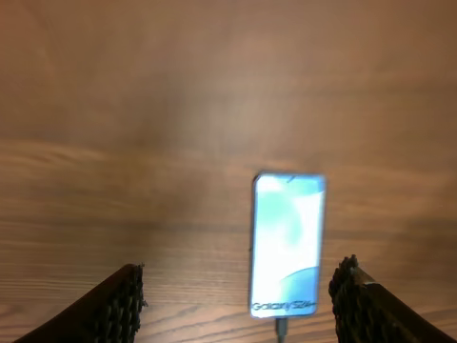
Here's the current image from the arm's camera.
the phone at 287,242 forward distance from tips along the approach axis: 19 centimetres
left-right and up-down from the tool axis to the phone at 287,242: 6 centimetres right; 14 centimetres down
